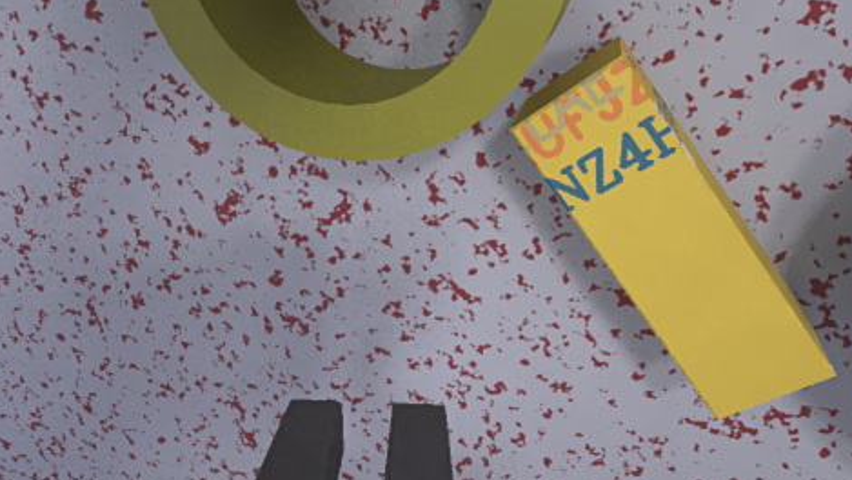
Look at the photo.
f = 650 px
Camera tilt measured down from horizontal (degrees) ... 61 deg
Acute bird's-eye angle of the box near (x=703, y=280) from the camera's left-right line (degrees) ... 52 deg
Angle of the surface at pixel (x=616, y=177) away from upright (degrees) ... 90 deg
